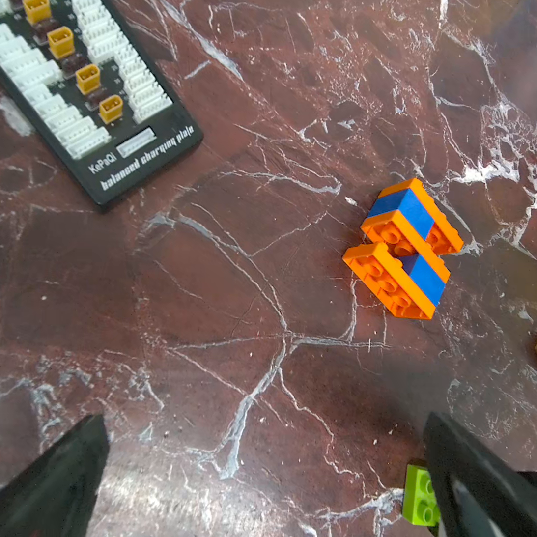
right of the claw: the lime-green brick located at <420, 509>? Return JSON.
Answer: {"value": true}
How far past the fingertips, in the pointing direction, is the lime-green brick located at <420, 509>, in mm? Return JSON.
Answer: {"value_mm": 60}
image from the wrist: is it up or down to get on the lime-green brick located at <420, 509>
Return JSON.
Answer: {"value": "down"}
